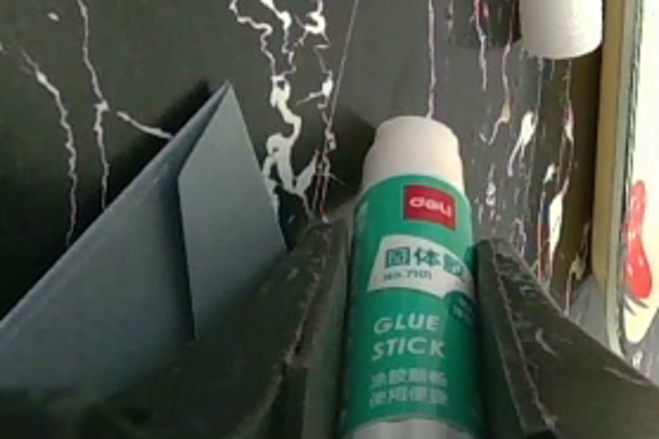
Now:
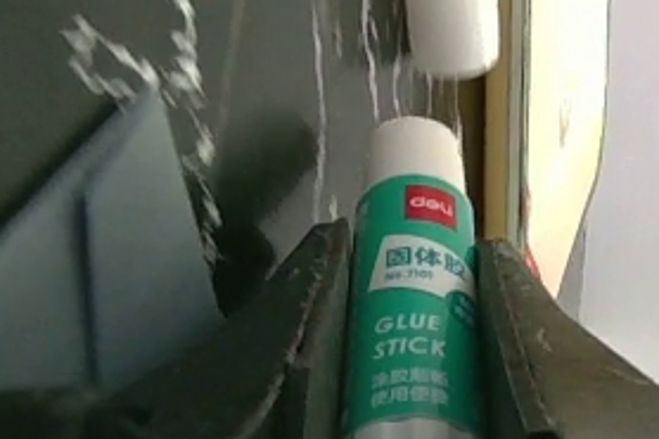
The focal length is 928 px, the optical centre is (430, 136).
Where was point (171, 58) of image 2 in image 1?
[304, 9]
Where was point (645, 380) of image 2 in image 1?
on the gripper
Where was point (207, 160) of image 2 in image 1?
[328, 97]
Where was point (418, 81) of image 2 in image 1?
[528, 62]
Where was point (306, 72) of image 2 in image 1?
[420, 40]
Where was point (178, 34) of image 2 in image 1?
out of view
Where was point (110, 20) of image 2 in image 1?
out of view
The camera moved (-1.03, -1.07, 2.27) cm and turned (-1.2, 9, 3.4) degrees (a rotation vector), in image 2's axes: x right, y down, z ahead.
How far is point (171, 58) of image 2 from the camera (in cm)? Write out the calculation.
Match in image 1: (304, 9)
Lens distortion: small
Without the rotation = (304, 9) rotated by (1.2, -9, -3.4) degrees = (142, -3)
Shift in y = -3 − 58 = -61 px
Pixels from centre = -3 − 136 = -139 px
Depth = (focal length × move down − pixels from centre × move ahead) / shift = (928 × (-1.07) − (-139) × 2.27) / (-61) = (-992.96 − (-315.53)) / (-61) = -677.43 / (-61) = 11.1 cm
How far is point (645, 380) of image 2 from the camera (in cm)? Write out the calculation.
Match in image 1: it moves with the camera, so can't triangulate
Estimated depth ≈ 8.9 cm
